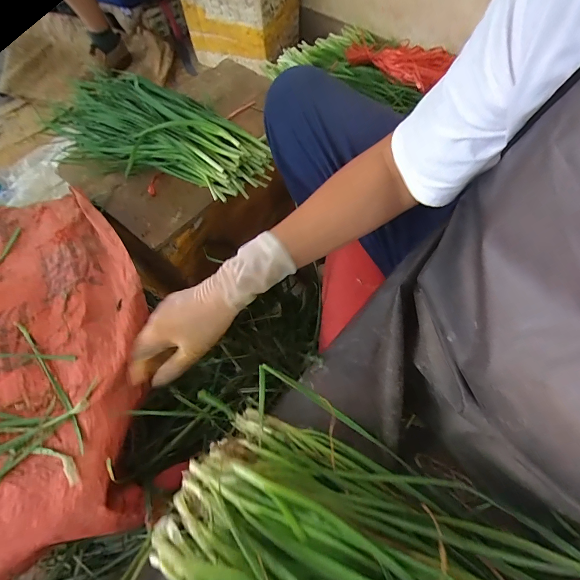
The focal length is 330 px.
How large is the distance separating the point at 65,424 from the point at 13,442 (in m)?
0.058

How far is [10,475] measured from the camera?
1.190 feet

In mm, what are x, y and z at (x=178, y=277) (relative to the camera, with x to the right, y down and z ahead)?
(-236, -27, 709)

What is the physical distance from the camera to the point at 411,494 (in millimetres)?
285

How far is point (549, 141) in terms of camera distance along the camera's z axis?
0.603 feet

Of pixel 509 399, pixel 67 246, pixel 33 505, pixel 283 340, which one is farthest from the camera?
pixel 283 340

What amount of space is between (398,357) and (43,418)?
1.324 ft

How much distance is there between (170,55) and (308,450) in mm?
1481

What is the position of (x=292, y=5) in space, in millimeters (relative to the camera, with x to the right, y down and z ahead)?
(10, -1058, 1238)

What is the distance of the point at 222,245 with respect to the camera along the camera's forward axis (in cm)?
72.6

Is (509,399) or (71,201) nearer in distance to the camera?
(509,399)

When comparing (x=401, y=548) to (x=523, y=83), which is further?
(x=401, y=548)

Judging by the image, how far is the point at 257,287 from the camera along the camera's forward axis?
13.63 inches

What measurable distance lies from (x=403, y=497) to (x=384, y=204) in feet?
0.935

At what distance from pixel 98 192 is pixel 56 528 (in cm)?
48.6

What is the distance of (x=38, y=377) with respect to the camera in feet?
1.356

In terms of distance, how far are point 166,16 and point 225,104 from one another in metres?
0.732

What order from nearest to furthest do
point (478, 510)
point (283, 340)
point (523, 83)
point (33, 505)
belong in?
point (523, 83) < point (478, 510) < point (33, 505) < point (283, 340)

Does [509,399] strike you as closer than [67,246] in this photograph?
Yes

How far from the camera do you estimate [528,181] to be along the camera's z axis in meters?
0.201

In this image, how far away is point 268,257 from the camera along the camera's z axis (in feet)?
1.127

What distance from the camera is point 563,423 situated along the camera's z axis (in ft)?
0.634

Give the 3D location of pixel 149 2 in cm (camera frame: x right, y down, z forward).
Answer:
(-44.8, -91.9, 106.4)
